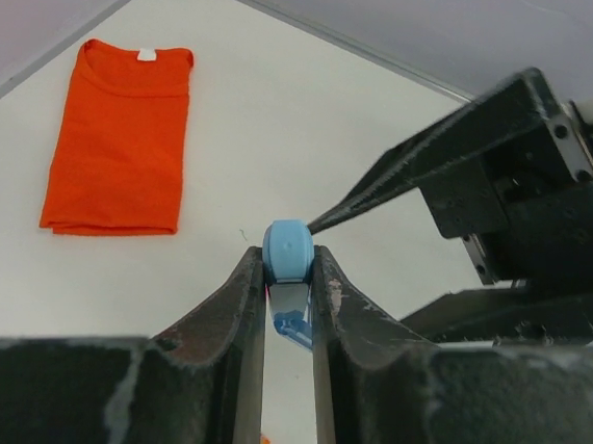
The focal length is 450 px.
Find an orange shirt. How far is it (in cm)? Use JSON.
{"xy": [118, 160], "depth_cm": 55.1}
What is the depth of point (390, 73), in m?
0.708
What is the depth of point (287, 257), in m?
0.120
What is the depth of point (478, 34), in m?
0.687
